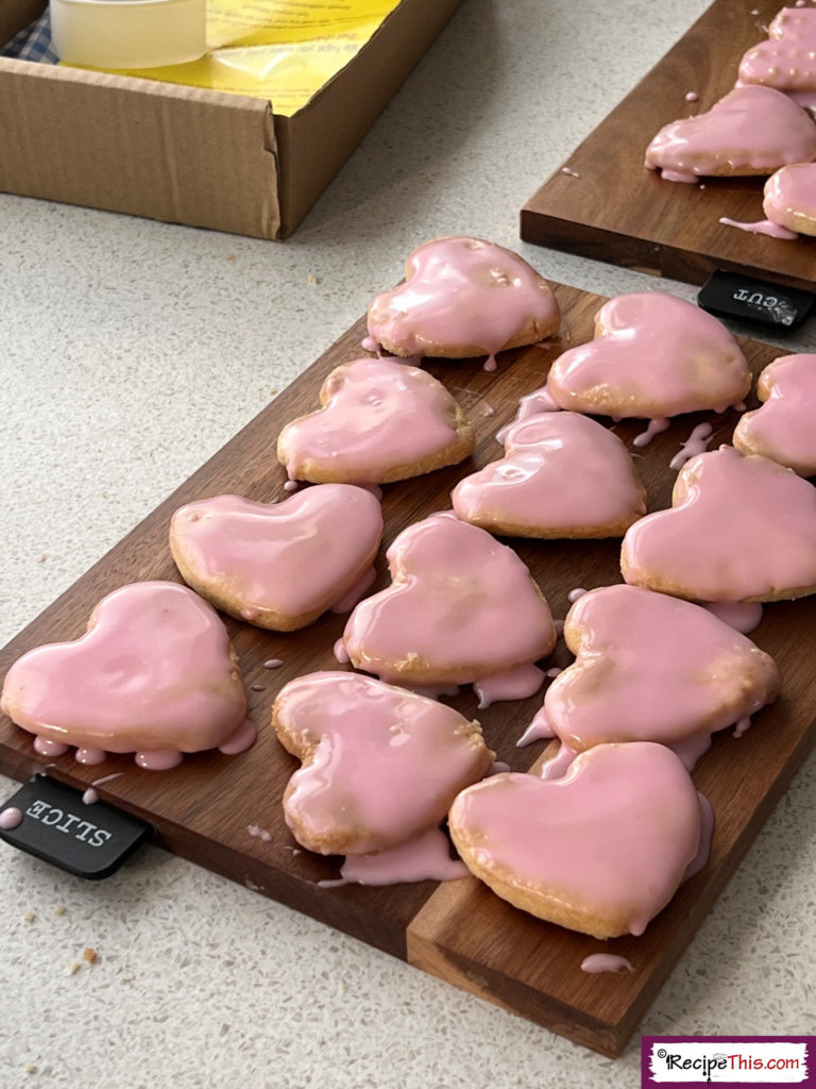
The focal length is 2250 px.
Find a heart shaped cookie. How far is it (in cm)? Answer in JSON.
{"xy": [585, 837], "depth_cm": 63.9}
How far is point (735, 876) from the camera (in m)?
0.677
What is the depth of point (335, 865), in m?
0.659
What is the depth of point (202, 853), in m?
0.677
